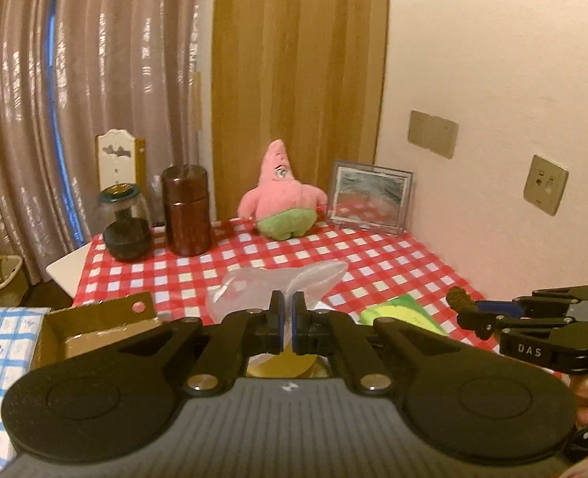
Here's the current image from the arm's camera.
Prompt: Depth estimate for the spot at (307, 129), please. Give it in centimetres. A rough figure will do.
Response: 79

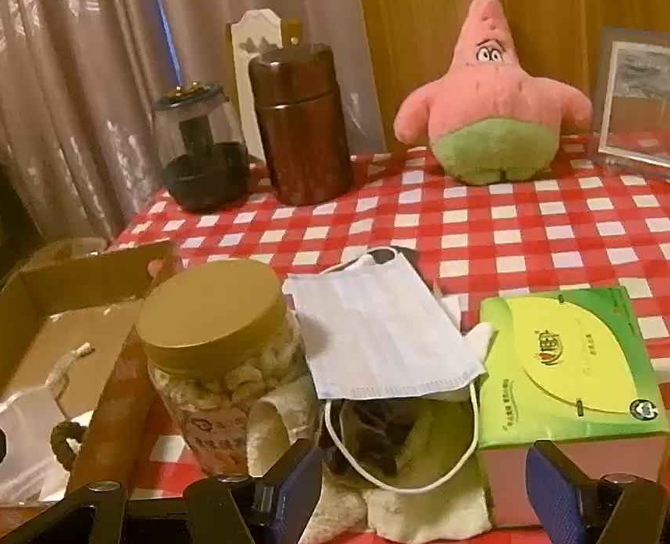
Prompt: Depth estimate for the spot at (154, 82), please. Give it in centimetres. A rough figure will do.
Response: 176

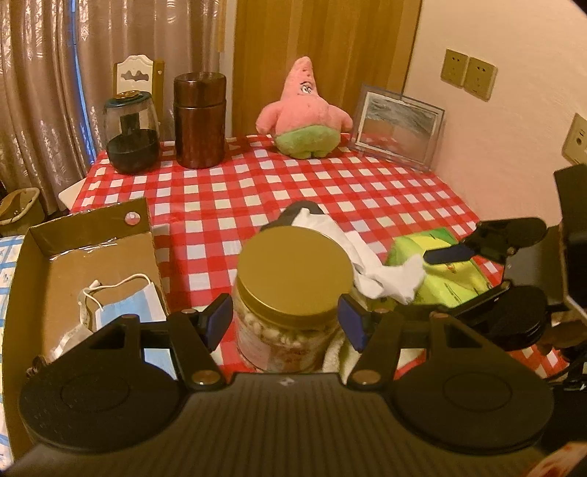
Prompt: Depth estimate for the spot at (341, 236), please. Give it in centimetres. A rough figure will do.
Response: 35

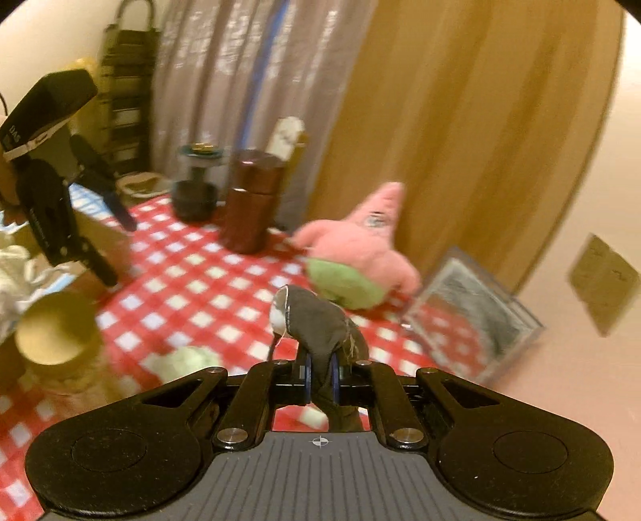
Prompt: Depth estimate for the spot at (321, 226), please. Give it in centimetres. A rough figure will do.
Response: 55

